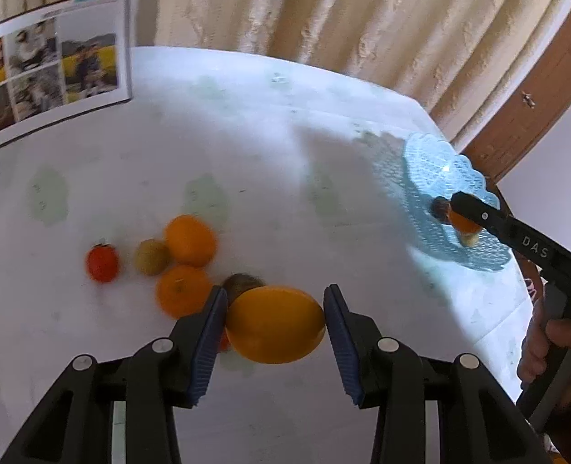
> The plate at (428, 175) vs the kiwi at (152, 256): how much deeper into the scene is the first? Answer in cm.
19.4 cm
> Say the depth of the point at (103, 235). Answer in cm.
19.1 cm
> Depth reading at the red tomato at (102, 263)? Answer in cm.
16.4 cm
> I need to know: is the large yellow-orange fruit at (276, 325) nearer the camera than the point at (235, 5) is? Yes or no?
Yes
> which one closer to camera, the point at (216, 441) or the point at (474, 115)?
The point at (216, 441)
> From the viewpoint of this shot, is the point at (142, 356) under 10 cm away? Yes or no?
Yes
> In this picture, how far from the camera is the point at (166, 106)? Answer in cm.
28.5 cm
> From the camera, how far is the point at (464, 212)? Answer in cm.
19.5 cm
